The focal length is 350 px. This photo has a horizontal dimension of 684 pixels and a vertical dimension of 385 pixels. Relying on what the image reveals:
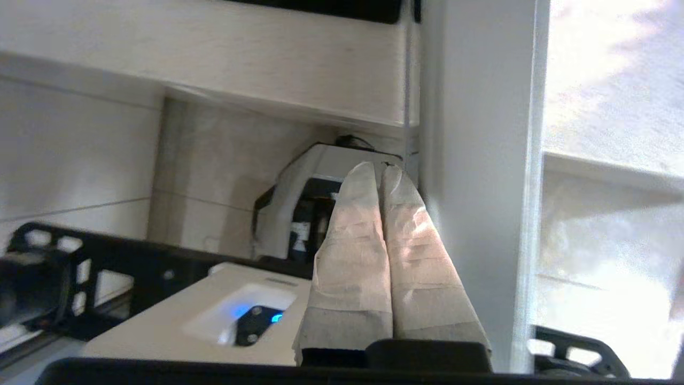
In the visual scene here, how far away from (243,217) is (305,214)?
1.261ft

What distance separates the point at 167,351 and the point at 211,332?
4.2cm

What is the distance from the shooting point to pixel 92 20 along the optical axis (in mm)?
408

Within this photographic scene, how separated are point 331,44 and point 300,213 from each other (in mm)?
711

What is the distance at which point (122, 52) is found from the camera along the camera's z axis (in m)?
0.408

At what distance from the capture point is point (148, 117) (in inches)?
46.78

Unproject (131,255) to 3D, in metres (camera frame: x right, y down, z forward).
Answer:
(-0.284, 0.082, 0.460)

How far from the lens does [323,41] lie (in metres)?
0.366

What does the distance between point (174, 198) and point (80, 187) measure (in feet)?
1.246

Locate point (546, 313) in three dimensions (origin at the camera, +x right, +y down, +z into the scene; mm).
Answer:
(702, 409, 1179)

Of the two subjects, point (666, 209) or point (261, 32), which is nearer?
point (261, 32)

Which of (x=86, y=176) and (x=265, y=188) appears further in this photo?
(x=265, y=188)

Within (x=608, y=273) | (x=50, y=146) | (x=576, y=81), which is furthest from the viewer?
(x=608, y=273)

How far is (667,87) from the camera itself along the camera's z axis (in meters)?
0.319

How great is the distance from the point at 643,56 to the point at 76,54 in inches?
24.42

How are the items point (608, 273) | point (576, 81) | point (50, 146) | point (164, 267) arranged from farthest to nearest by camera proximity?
point (608, 273) > point (50, 146) > point (164, 267) > point (576, 81)

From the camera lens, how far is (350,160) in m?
0.988

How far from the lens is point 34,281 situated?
0.421 metres

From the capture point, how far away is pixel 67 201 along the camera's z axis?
942 mm

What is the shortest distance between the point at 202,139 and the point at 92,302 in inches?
36.08

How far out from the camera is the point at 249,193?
4.248 feet

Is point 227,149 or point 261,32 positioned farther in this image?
point 227,149

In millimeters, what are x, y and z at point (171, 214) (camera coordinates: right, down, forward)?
(-674, 77, 1349)
